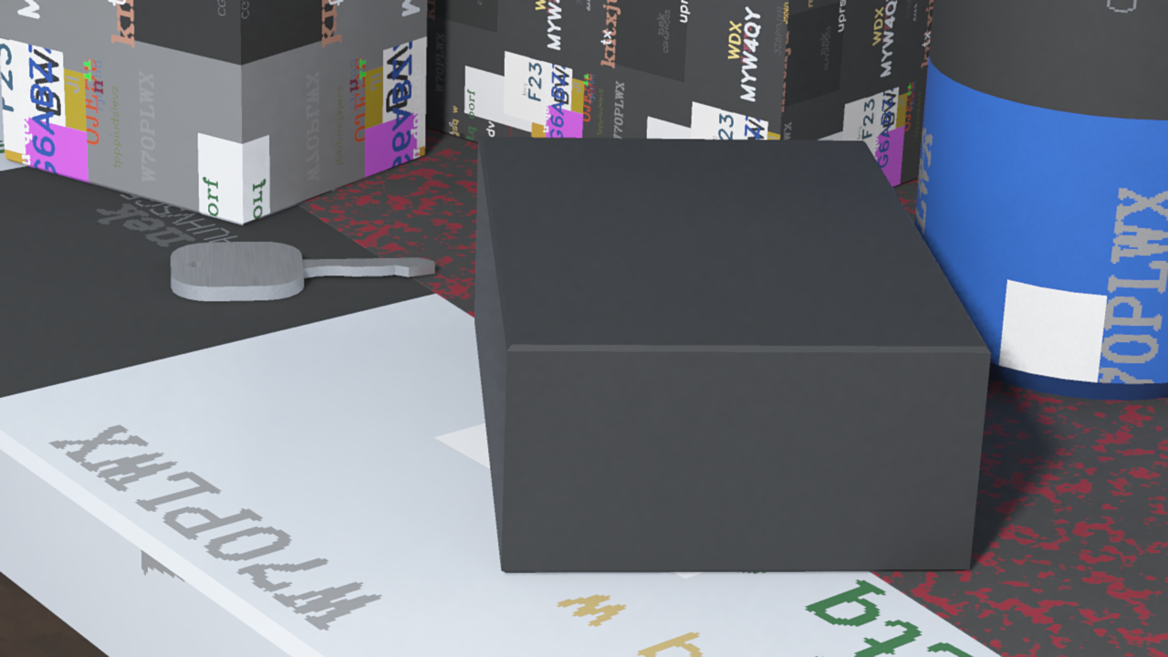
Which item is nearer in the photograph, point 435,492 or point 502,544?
point 502,544

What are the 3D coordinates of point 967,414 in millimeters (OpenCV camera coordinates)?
(62, 14, 428)

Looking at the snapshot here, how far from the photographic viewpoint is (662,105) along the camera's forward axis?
609mm

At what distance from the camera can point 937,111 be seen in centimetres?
51.3

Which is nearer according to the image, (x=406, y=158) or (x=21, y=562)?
(x=21, y=562)

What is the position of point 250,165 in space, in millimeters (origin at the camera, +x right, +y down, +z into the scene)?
(-74, -36, 586)

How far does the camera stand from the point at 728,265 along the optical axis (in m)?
0.456

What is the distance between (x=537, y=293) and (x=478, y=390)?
0.069 metres

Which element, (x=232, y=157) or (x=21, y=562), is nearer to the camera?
(x=21, y=562)

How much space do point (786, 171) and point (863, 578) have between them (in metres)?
0.102

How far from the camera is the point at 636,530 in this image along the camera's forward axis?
431 mm

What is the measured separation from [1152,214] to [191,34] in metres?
0.217

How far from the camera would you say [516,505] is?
1.402ft

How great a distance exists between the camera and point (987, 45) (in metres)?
0.494

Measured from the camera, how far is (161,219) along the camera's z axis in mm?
592

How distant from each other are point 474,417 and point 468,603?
0.249 ft

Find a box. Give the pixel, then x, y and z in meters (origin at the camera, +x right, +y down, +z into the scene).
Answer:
(719, 361), at (0.022, 0.005, 0.421)

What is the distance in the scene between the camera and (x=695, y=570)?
1.425ft
